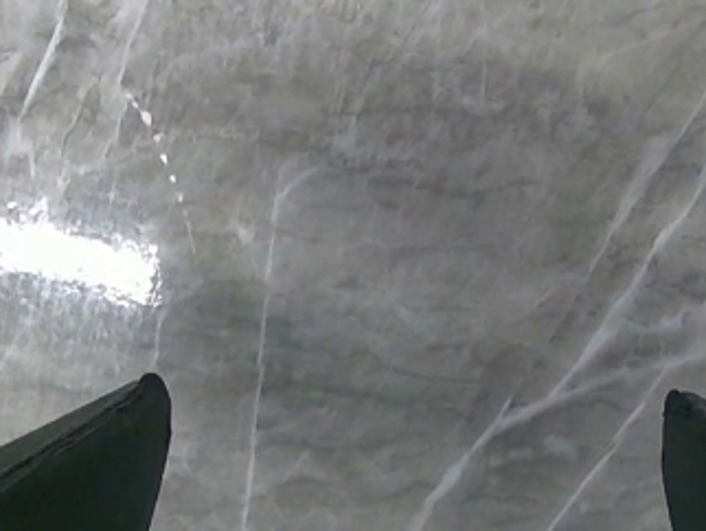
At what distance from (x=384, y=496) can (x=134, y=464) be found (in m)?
0.085

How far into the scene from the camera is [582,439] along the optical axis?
0.671 feet

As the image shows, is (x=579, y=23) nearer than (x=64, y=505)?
No

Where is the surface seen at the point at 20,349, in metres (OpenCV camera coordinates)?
(-0.073, 0.019, 0.197)

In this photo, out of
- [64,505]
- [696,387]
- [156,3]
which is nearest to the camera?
[64,505]

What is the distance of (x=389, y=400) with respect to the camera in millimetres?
201

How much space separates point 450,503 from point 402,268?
6.1 cm

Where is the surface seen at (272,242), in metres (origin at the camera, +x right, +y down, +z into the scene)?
(-0.017, -0.005, 0.192)

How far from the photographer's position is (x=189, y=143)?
187mm

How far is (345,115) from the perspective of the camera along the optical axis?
0.608 feet

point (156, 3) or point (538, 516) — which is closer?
point (156, 3)

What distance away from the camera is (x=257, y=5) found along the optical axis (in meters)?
0.180

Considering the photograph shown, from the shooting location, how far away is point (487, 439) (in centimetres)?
20.4

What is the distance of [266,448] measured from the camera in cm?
20.3

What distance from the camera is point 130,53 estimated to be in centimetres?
18.2

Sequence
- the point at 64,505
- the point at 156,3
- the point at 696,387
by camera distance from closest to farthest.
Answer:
the point at 64,505
the point at 156,3
the point at 696,387

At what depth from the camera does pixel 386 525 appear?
209 mm

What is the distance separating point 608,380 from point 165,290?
0.105m

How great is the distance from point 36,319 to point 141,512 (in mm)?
71

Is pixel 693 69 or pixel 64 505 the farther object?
pixel 693 69

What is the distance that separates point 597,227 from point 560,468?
6.1 cm

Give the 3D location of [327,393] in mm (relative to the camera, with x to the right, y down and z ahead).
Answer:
(-5, 30, 200)

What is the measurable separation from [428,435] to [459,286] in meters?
0.037
